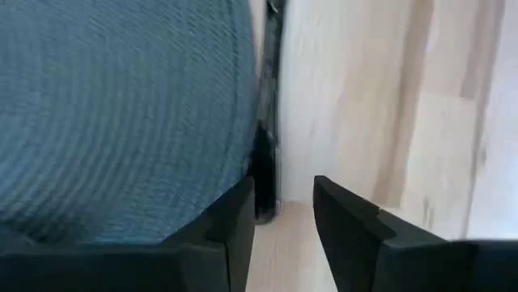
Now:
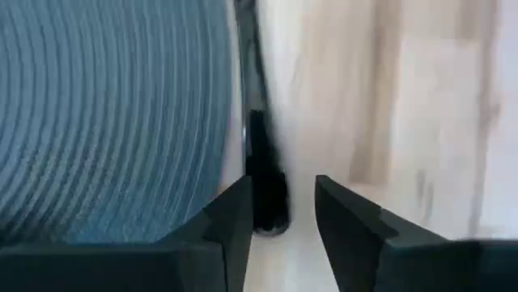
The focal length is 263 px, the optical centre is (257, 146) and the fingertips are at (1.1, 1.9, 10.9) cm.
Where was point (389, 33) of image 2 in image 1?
[412, 86]
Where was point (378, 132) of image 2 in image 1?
[397, 166]
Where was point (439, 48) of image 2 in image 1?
[448, 102]
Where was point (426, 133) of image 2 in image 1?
[433, 169]
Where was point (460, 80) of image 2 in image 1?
[460, 130]
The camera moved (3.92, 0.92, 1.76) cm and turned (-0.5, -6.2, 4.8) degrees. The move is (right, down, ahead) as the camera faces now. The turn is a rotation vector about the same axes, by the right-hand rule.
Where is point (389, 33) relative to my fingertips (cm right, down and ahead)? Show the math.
In image 1: (412, 86)
Lens distortion: small
Without the rotation = (412, 86) rotated by (0.5, 6.2, -4.8) degrees = (447, 64)
Shift in x = 447 − 389 = 58 px
Pixels from centre = 447 − 257 = 190 px
Depth = (focal length × move right − pixels from centre × move ahead) ÷ shift = (263 × 3.92 − 190 × 1.76) ÷ 58 = (1030.96 − 334.4) ÷ 58 = 696.56 ÷ 58 = 12.0 cm
Right of the camera = (x − centre x) × depth ÷ focal length = (389 − 257) × 12.0 ÷ 263 = 6.0 cm
Down from the camera = (y − centre y) × depth ÷ focal length = (33 − 146) × 12.0 ÷ 263 = -5.2 cm
Offset = (right, down, depth) − fingertips = (6.0, -5.2, 12.0) − (1.1, 1.9, 10.9) = (4.9, -7.1, 1.1) cm
Is that point where the fingertips would close? no
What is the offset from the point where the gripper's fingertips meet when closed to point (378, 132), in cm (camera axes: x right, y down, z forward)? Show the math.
In image 1: (397, 166)
Lens distortion: small
Without the rotation = (397, 166) rotated by (0.5, 6.2, -4.8) degrees = (437, 151)
Shift in x = 437 − 378 = 59 px
Pixels from centre = 437 − 257 = 180 px
Depth = (focal length × move right − pixels from centre × move ahead) ÷ shift = (263 × 3.92 − 180 × 1.76) ÷ 59 = (1030.96 − 316.8) ÷ 59 = 714.16 ÷ 59 = 12.1 cm
Right of the camera = (x − centre x) × depth ÷ focal length = (378 − 257) × 12.1 ÷ 263 = 5.6 cm
Down from the camera = (y − centre y) × depth ÷ focal length = (132 − 146) × 12.1 ÷ 263 = -0.6 cm
Offset = (right, down, depth) − fingertips = (5.6, -0.6, 12.1) − (1.1, 1.9, 10.9) = (4.5, -2.5, 1.2) cm
Is that point where the fingertips would close? no
